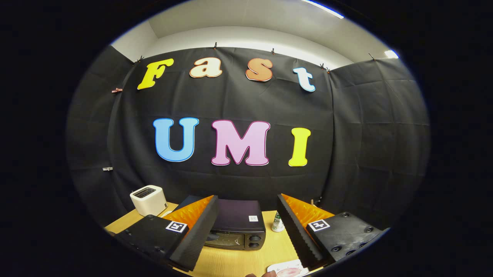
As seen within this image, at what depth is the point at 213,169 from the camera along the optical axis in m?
0.74

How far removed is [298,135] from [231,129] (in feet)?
1.50

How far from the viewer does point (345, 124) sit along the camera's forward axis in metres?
0.83

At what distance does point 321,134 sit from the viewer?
866mm

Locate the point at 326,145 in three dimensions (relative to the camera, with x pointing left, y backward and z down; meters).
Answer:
(-0.616, -0.880, 0.012)

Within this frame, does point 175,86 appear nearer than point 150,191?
No

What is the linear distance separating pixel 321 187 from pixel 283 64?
121.2 centimetres

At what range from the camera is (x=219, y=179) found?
0.75 metres

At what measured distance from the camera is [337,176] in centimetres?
83.4

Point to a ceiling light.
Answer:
(322, 7)

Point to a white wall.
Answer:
[246,39]

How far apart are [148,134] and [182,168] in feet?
1.24

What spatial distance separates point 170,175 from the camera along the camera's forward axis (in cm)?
69.9

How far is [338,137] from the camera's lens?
86.5 centimetres

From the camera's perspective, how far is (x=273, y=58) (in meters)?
0.79

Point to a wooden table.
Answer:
(231,261)

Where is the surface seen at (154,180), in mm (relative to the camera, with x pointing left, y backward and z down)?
(682, -674, 304)

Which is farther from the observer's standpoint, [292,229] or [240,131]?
[240,131]

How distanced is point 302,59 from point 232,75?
72.0 centimetres
